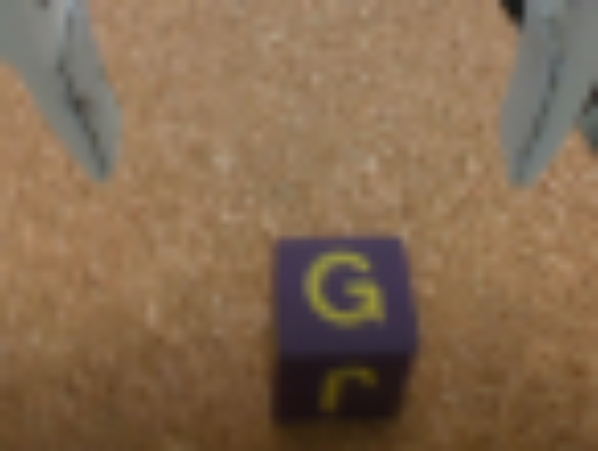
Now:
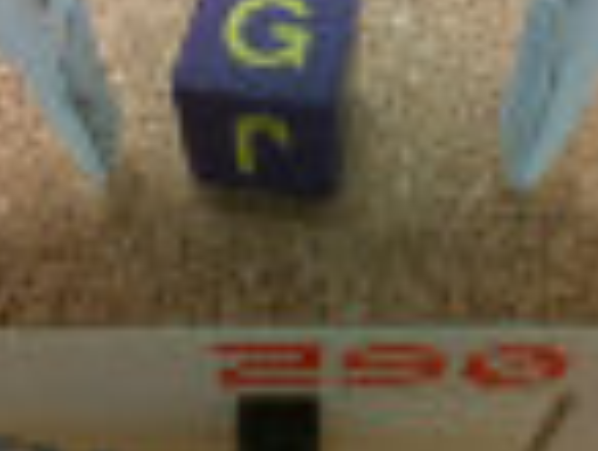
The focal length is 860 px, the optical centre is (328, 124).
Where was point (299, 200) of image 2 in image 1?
[370, 423]
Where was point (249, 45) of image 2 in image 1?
[332, 305]
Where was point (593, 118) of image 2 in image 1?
[579, 305]
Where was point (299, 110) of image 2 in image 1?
[387, 359]
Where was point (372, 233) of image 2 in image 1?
[439, 443]
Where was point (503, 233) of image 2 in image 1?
[542, 423]
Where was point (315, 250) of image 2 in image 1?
out of view
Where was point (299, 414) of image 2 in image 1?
out of view
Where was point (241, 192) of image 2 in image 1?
[319, 424]
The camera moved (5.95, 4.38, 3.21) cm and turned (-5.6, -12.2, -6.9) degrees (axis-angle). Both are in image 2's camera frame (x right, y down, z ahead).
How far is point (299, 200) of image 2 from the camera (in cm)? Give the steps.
In image 1: (370, 423)
Lens distortion: small
Corrected for the turn = (370, 423) rotated by (5.6, 12.2, 6.9) degrees = (522, 353)
Shift in x = 522 - 299 = 223 px
Pixels from centre = 522 - 328 = 194 px
Depth = (focal length * move right - pixels from centre * move ahead) / shift = (860 * 5.95 - 194 * 3.21) / 223 = (5117 - 622.74) / 223 = 4494.26 / 223 = 20.2 cm
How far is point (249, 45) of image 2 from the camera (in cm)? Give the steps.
In image 1: (332, 305)
Lens distortion: small
Corrected for the turn = (332, 305) rotated by (5.6, 12.2, 6.9) degrees = (499, 232)
Shift in x = 499 - 249 = 250 px
Pixels from centre = 499 - 328 = 171 px
Depth = (focal length * move right - pixels from centre * move ahead) / shift = (860 * 5.95 - 171 * 3.21) / 250 = (5117 - 548.91) / 250 = 4568.09 / 250 = 18.3 cm
